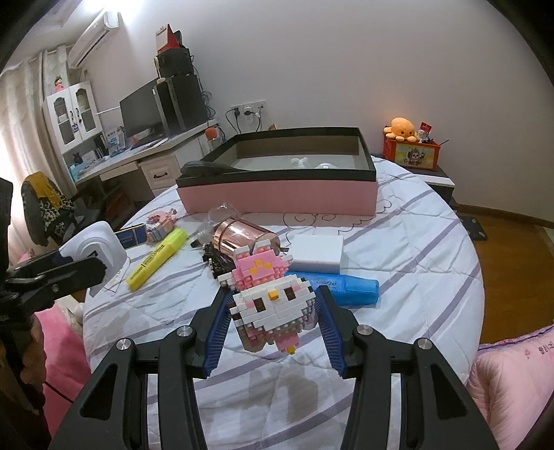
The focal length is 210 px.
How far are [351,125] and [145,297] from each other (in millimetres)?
1332

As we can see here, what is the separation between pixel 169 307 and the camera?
0.597 feet

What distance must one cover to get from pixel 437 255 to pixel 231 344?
0.208 m

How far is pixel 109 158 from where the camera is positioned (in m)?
1.576

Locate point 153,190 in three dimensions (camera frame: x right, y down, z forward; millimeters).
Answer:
(-720, -285, 1134)

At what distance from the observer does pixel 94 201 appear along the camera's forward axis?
160.4 cm

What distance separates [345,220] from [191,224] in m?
0.208

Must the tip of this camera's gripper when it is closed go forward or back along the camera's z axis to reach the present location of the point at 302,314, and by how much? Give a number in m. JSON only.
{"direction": "back", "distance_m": 0.035}

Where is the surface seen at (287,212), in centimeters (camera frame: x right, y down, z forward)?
(1.8, -3.2, 27.0)

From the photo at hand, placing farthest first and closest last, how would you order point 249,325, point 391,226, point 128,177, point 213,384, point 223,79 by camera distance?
point 128,177 → point 223,79 → point 391,226 → point 213,384 → point 249,325

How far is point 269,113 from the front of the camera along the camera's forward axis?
1.191 meters

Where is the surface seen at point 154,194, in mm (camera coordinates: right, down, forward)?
(-722, -265, 1153)

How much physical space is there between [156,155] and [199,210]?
0.939 meters

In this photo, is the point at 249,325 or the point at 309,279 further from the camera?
the point at 309,279

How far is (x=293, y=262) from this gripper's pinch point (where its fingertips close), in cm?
5.7

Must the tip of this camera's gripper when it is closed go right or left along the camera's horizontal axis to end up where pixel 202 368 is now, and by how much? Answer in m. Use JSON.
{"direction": "left", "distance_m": 0.025}

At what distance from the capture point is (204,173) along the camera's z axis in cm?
26.0

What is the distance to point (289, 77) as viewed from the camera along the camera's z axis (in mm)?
1004

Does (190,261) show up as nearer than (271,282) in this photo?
No

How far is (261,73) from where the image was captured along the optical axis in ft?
3.329

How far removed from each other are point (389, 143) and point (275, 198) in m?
1.052

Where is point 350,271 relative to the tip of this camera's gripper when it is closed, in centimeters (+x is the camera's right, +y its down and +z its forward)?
(6.9, -0.6, 5.3)

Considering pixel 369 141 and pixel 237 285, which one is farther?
pixel 369 141

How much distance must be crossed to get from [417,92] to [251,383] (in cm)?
146.5

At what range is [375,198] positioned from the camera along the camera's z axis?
22.3 centimetres

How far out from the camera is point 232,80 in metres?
1.081

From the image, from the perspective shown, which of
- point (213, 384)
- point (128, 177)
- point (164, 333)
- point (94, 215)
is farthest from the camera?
point (128, 177)
